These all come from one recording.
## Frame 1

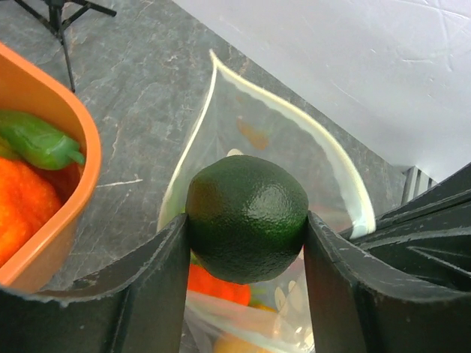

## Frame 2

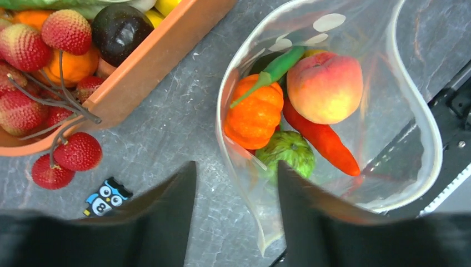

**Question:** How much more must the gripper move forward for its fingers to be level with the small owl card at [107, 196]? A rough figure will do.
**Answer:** 9 centimeters

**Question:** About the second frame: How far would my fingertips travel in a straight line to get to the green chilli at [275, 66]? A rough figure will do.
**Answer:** 13 centimeters

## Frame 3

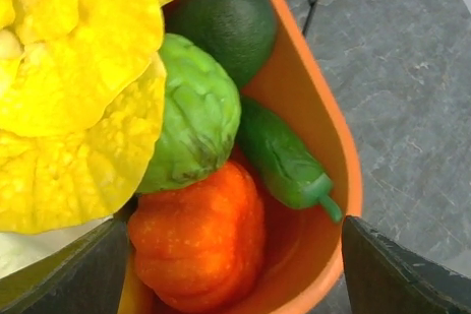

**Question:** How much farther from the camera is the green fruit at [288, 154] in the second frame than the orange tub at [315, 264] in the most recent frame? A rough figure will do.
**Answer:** 7 centimeters

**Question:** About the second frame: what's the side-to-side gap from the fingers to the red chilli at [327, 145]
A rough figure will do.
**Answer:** 10 centimeters to the right

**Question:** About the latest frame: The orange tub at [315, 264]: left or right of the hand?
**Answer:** right

